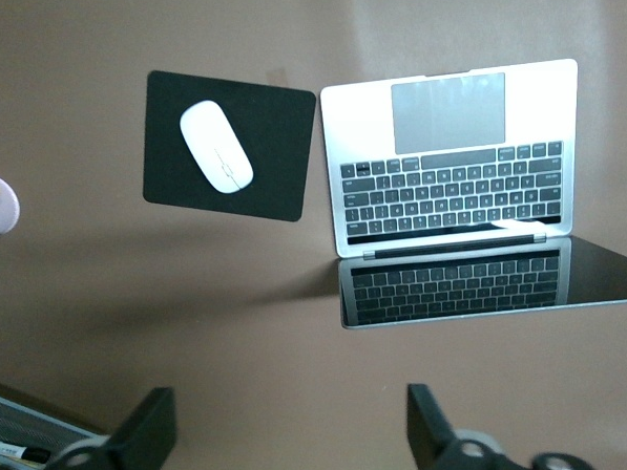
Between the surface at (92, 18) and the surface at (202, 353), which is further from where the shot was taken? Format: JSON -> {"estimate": "surface at (202, 353)"}
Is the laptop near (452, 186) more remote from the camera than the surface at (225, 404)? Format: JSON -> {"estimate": false}
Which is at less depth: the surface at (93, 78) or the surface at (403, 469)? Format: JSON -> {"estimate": "surface at (93, 78)"}
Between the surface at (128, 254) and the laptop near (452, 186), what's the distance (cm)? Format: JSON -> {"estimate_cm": 43.0}
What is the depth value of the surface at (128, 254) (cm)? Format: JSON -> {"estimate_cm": 54.3}
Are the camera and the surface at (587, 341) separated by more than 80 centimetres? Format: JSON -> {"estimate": false}
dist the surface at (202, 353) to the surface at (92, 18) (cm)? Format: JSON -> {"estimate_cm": 44.3}
